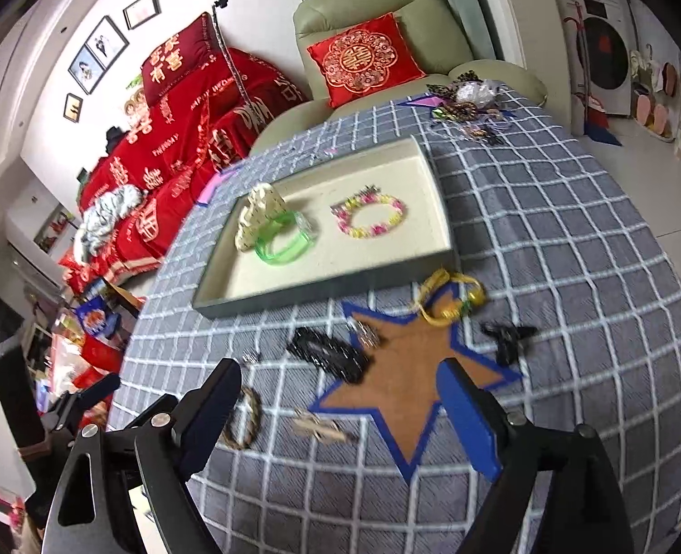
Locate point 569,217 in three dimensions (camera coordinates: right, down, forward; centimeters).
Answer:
(22.6, -6.2, 20.2)

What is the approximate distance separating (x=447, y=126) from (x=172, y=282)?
533 millimetres

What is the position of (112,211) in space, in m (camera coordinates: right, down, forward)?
(-1.782, -0.539, 1.597)

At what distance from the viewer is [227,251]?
0.38m

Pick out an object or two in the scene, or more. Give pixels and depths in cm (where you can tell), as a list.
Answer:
- yellow cord bracelet [445,301]
- shallow cream-lined tray [409,182]: 31.7 cm
- pale hair clip [320,428]: 19.2 cm
- white patterned scrunchie [259,217]: 33.8 cm
- pink-and-yellow beaded bracelet [368,217]
- green bangle [282,246]

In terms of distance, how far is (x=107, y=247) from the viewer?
5.063 ft

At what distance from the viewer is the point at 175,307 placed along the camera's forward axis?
15.03 inches

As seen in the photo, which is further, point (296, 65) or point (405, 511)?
point (296, 65)

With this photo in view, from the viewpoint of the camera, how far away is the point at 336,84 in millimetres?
938

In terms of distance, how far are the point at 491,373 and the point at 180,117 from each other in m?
2.02

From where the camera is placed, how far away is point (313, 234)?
1.073 feet

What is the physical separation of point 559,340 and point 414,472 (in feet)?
0.46

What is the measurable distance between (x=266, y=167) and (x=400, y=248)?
1.335 feet

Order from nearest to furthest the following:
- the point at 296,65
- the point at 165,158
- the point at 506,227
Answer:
1. the point at 506,227
2. the point at 296,65
3. the point at 165,158

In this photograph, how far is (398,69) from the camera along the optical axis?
835 mm

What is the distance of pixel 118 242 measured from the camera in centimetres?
146.7

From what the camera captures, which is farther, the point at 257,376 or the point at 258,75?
the point at 258,75

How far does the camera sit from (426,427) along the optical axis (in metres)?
0.16
